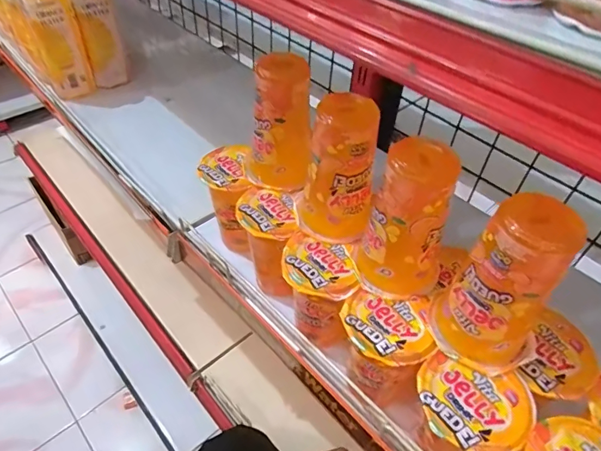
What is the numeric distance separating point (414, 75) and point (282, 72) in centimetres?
14.0

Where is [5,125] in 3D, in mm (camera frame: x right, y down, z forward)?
(-1291, -437, 1848)

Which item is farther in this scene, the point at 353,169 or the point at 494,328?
the point at 353,169

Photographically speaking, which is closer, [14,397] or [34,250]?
[14,397]

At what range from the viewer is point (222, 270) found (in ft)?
1.493

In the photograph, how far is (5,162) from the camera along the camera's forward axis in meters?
1.701

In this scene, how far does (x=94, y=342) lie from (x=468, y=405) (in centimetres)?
120.8

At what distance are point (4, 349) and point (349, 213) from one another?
4.215 feet

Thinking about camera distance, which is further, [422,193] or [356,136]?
[356,136]

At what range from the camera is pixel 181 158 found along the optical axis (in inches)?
29.55

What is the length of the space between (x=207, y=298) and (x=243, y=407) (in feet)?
0.786

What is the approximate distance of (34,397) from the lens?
3.727ft

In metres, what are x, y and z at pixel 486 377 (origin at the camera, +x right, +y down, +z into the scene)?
(0.124, 0.101, 0.281)

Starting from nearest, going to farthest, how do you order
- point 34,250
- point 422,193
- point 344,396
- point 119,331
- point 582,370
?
point 422,193, point 582,370, point 344,396, point 119,331, point 34,250

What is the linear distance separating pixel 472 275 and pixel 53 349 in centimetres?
130.7

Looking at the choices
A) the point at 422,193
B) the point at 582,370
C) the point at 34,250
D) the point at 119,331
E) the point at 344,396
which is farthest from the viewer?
the point at 34,250

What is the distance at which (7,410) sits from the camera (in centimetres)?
110.9

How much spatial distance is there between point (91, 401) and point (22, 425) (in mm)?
172

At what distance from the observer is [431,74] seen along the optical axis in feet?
0.733

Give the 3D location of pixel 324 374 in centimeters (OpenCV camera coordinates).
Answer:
(2.2, 13.5, 38.4)

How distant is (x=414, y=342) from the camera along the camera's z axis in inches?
11.67

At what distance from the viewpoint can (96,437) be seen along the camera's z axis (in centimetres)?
109.6

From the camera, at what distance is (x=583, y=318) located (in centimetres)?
44.4
